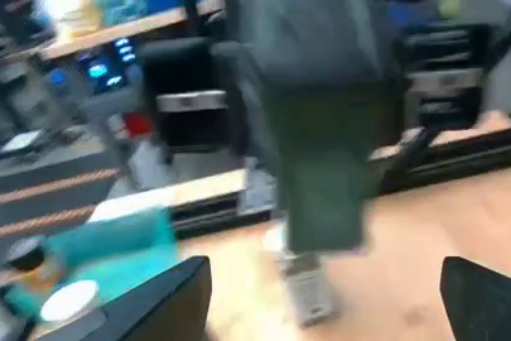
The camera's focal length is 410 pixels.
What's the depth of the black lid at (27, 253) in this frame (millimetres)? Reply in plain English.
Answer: Measured from the camera, the black lid at (27, 253) is 468 mm away.
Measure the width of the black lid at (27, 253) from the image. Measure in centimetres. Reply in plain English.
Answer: The black lid at (27, 253) is approximately 3.9 cm in width.
